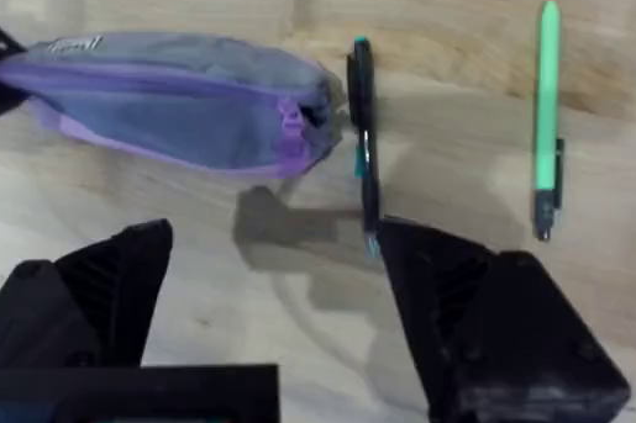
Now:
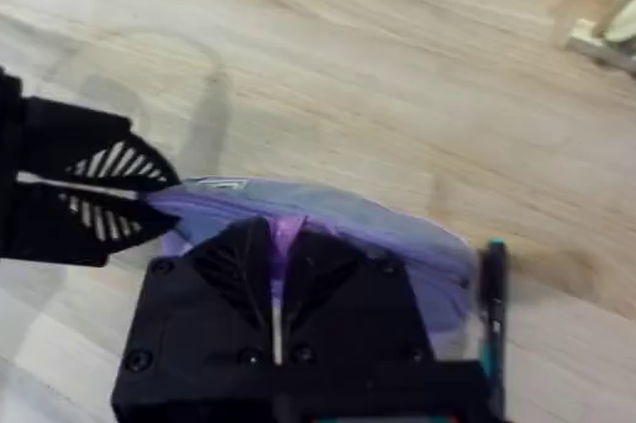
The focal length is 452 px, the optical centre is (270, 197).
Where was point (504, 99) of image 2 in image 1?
out of view
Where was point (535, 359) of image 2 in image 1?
[408, 150]
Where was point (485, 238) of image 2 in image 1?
[351, 40]
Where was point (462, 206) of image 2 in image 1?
[325, 10]
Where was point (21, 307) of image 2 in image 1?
out of view
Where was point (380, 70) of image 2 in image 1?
out of view
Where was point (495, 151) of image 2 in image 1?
out of view
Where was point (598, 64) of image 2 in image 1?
out of view
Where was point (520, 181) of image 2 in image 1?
out of view
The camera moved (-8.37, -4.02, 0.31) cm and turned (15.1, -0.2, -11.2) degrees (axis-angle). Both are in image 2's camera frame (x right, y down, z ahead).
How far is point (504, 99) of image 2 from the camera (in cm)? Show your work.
Same point in image 1: out of view, so can't triangulate
Depth by eye ≈ 33.5 cm
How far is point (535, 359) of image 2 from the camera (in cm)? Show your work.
Same point in image 1: (408, 150)
Lens distortion: small
Without the rotation = (408, 150) rotated by (-15.1, 0.2, 11.2) degrees = (407, 298)
Parallax in x = 407 − 535 = -128 px
Pixels from centre = 407 − 270 = 137 px
Depth = (focal length × move right − pixels from centre × move ahead) ÷ parallax = (452 × (-8.37) − 137 × 0.31) ÷ (-128) = (-3783.24 − 42.47) ÷ (-128) = -3825.71 ÷ (-128) = 29.9 cm
